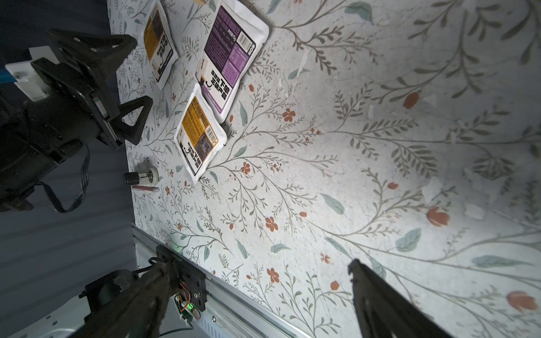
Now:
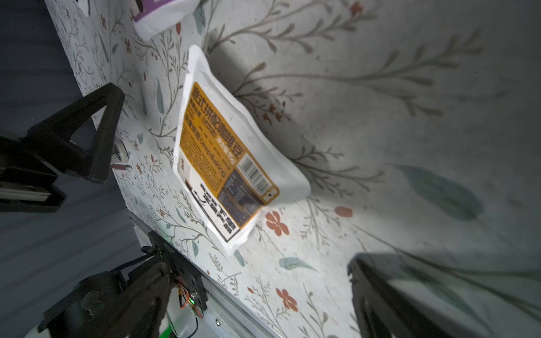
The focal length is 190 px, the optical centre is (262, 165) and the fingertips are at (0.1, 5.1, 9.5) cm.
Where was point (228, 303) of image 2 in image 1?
[228, 297]
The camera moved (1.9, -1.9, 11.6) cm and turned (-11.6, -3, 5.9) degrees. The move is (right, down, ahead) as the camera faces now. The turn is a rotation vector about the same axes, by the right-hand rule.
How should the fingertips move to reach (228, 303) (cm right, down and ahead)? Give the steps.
Same point in image 1: (228, 297)
Lens distortion: small
Corrected for the turn = (228, 297) rotated by (11.6, 3, -5.9) degrees = (252, 248)
Parallax in y = 248 - 303 = -55 px
Pixels from centre = 248 - 165 = 83 px
Depth = (focal length * move down - pixels from centre * move ahead) / parallax = (190 * (-1.9) - 83 * 11.6) / (-55) = (-361 - 962.8) / (-55) = -1323.8 / (-55) = 24.1 cm
Right of the camera: about -4.2 cm
Down from the camera: about 16.4 cm
From the fingertips = (right, down, depth) - fingertips = (-4.2, 16.4, 24.1) - (0.1, 5.1, 9.5) = (-4.3, 11.3, 14.6) cm
Is that point where the fingertips would close? no
